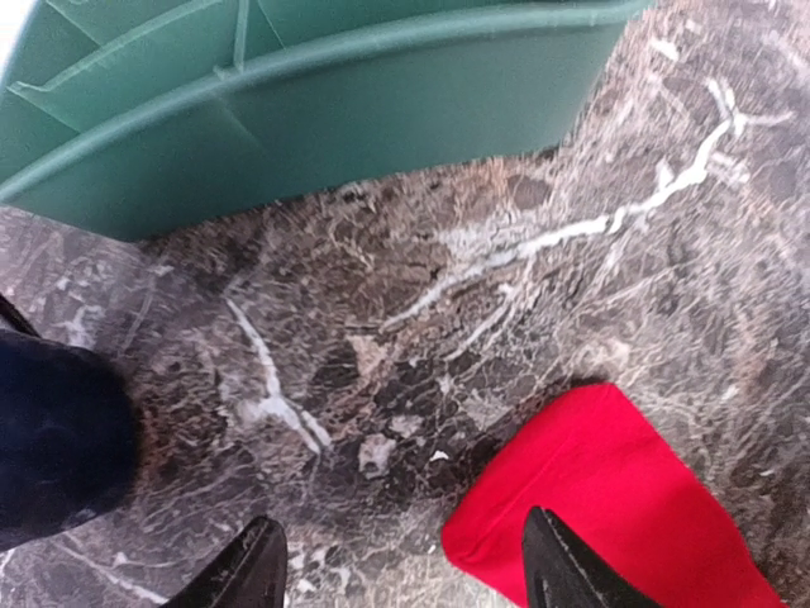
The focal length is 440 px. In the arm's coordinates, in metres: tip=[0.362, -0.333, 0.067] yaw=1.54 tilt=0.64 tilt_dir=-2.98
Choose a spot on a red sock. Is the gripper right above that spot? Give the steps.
Red sock: at (589, 461)
Where the gripper would land: (425, 485)
Error right in the image ≈ 0.057 m
Error up in the image ≈ 0.007 m
Image right, in the arm's axes = (cos(yaw), sin(yaw)) = (cos(1.54), sin(1.54)) = (0.031, 1.000)
Image up, in the arm's axes = (-sin(yaw), cos(yaw)) = (-1.000, 0.031)
Move = error right × image right + error up × image up = 0.057 × (0.031, 1.000) + 0.007 × (-1.000, 0.031) = (-0.005, 0.057) m
Target = tip + move = (0.362, -0.333) + (-0.005, 0.057) = (0.357, -0.276) m
Distance to move = √((-0.005)² + 0.057²) = 0.057 m
Lined up (within 0.02 m)? 0.057 ≥ 0.02, so no
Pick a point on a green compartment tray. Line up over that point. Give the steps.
Green compartment tray: at (156, 117)
Where the gripper would land: (425, 485)
Error right in the image ≈ -0.055 m
Error up in the image ≈ 0.097 m
Image right, in the arm's axes = (cos(yaw), sin(yaw)) = (cos(1.54), sin(1.54)) = (0.031, 1.000)
Image up, in the arm's axes = (-sin(yaw), cos(yaw)) = (-1.000, 0.031)
Move = error right × image right + error up × image up = -0.055 × (0.031, 1.000) + 0.097 × (-1.000, 0.031) = (-0.099, -0.052) m
Target = tip + move = (0.362, -0.333) + (-0.099, -0.052) = (0.263, -0.385) m
Distance to move = √((-0.099)² + (-0.052)²) = 0.112 m
Lined up before moving (within 0.02 m)? 0.112 ≥ 0.02, so no
